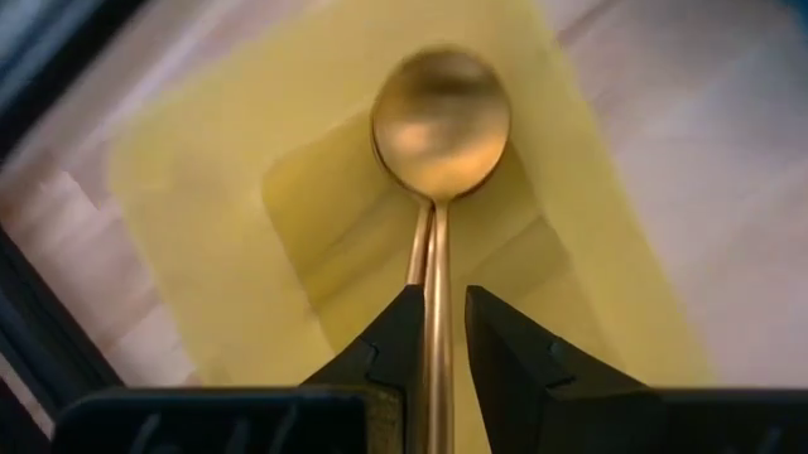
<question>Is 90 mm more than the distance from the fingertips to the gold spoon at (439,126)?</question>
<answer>Yes.</answer>
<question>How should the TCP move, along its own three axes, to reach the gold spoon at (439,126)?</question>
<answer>Right: 1 mm, up: 41 mm, forward: 46 mm.</answer>
